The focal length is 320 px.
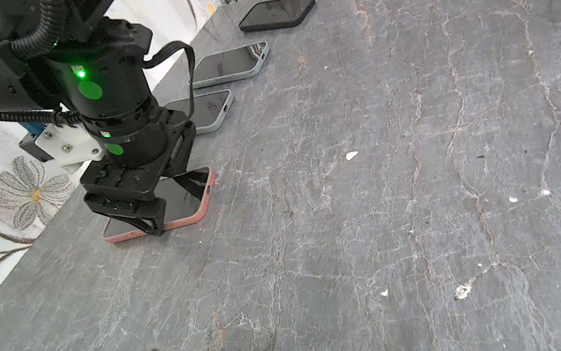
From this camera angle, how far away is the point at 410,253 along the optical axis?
229 millimetres

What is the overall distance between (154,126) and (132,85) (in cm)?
4.1

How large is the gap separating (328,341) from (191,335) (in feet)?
0.43

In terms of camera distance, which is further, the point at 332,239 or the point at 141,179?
the point at 141,179

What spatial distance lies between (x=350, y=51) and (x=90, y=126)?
312mm

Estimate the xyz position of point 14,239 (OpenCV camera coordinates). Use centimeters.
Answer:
(-41.4, 9.5, 54.8)

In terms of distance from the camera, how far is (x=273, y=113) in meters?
0.42

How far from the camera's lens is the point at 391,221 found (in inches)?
9.95

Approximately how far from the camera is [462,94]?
0.29 metres

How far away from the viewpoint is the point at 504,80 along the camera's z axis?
0.28 metres

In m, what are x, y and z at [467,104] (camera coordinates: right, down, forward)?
(0.177, -0.062, 0.282)

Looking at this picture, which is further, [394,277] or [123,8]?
[123,8]

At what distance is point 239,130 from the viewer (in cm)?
43.9

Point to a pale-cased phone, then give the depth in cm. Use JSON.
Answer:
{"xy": [203, 109], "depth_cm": 49.5}

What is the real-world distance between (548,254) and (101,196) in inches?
14.50

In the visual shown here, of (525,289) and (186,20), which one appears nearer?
(525,289)

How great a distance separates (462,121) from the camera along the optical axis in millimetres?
274

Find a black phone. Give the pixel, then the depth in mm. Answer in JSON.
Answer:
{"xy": [276, 12], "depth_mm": 584}

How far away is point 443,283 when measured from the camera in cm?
20.6
